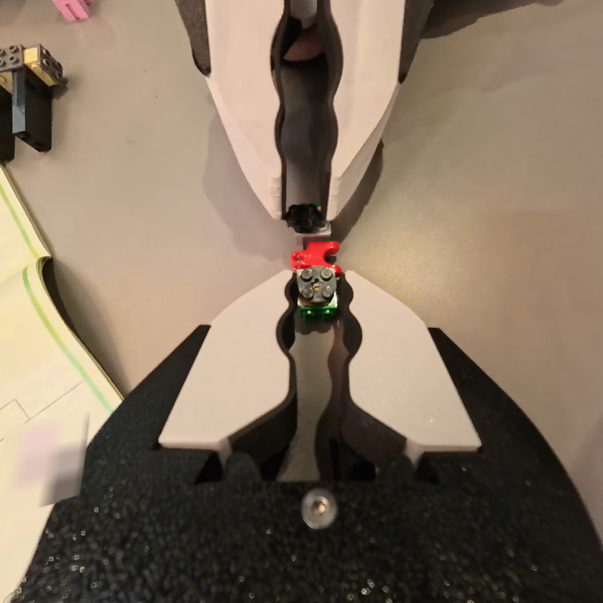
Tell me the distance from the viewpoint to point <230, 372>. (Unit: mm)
Around 80 mm
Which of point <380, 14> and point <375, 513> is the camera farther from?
Point <380, 14>
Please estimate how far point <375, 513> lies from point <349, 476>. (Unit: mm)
Around 84 mm
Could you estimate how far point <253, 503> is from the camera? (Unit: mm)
Around 51 mm
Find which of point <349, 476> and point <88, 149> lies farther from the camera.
Point <88, 149>
